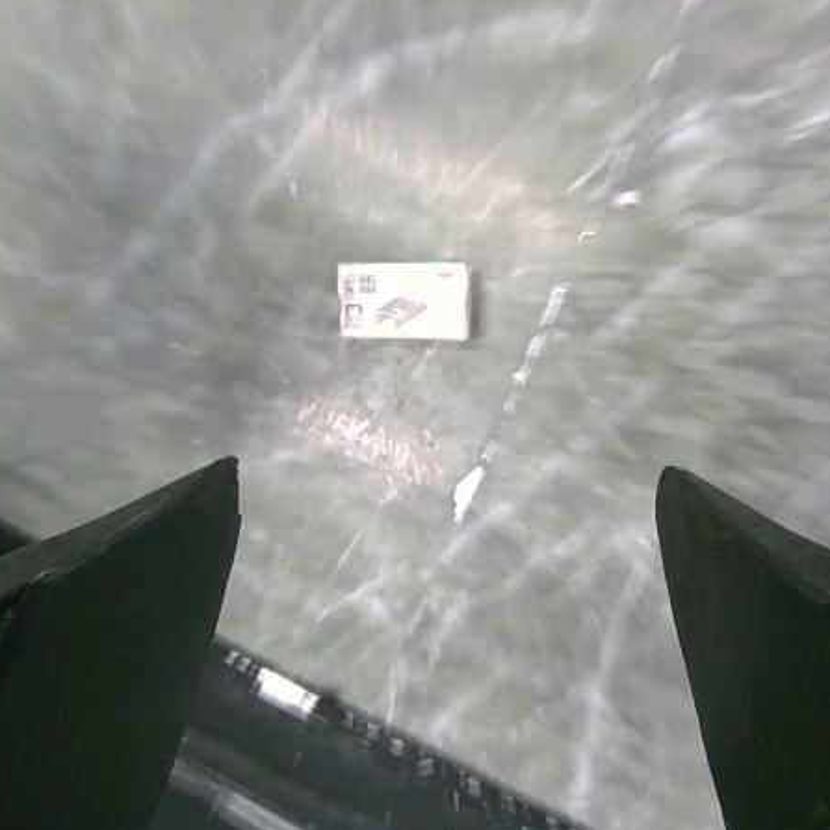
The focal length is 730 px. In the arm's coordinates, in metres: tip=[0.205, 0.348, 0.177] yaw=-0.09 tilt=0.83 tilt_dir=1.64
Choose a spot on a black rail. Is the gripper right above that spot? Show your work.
Black rail: at (348, 728)
Going straight down, the gripper lands at: (529, 413)
Offset right in the picture ≈ -0.082 m
Offset up in the picture ≈ -0.146 m
Picture right, in the arm's axes = (cos(yaw), sin(yaw)) = (cos(-0.09), sin(-0.09)) = (0.996, -0.090)
Picture up, in the arm's axes = (-sin(yaw), cos(yaw)) = (0.090, 0.996)
Move = offset right × picture right + offset up × picture up = -0.082 × (0.996, -0.090) + (-0.146) × (0.090, 0.996) = (-0.095, -0.138) m
New position = tip + move = (0.205, 0.348) + (-0.095, -0.138) = (0.110, 0.210) m
Distance to move = √((-0.095)² + (-0.138)²) = 0.168 m
Lined up (within 0.02 m)? 0.168 ≥ 0.02, so no
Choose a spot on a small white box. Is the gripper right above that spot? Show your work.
Small white box: at (405, 301)
Going straight down, the gripper lands at: (529, 413)
Offset right in the picture ≈ -0.048 m
Offset up in the picture ≈ 0.047 m
Picture right, in the arm's axes = (cos(yaw), sin(yaw)) = (cos(-0.09), sin(-0.09)) = (0.996, -0.090)
Picture up, in the arm's axes = (-sin(yaw), cos(yaw)) = (0.090, 0.996)
Move = offset right × picture right + offset up × picture up = -0.048 × (0.996, -0.090) + 0.047 × (0.090, 0.996) = (-0.044, 0.051) m
New position = tip + move = (0.205, 0.348) + (-0.044, 0.051) = (0.161, 0.399) m
Distance to move = √((-0.044)² + 0.051²) = 0.067 m
Lined up (within 0.02 m)? 0.067 ≥ 0.02, so no
